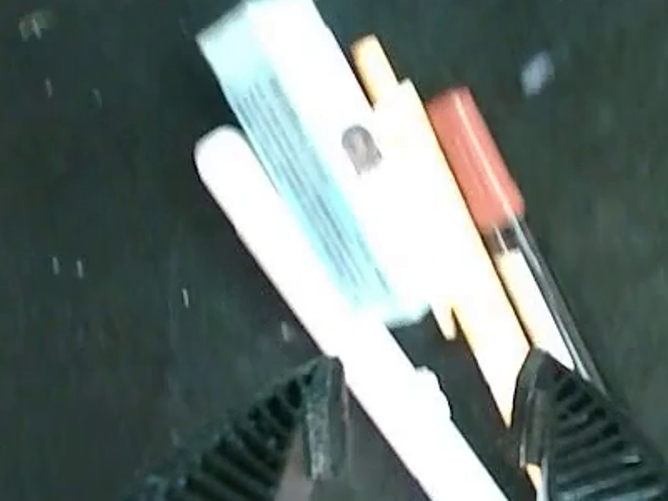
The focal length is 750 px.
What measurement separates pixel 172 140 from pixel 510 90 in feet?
0.239

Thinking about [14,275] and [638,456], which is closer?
[638,456]

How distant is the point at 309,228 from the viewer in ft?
0.498

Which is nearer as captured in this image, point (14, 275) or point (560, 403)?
point (560, 403)

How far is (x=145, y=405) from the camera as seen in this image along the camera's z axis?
0.557 ft

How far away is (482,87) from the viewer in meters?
0.162

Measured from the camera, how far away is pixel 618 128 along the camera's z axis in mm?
165

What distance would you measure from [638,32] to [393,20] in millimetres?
54

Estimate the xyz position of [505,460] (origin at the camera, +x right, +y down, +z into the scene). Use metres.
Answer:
(0.041, 0.050, 0.177)

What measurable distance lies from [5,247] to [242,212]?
0.051 metres

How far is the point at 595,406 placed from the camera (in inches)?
4.41

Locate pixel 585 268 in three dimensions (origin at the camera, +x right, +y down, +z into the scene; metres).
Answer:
(0.057, 0.004, 0.170)

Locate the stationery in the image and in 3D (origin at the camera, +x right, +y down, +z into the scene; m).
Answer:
(382, 225), at (0.009, -0.005, 0.143)

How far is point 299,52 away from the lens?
138mm

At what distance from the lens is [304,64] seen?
5.43 inches

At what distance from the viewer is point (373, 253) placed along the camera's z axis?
5.66 inches

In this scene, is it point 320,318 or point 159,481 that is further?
point 320,318

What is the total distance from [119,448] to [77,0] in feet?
0.312
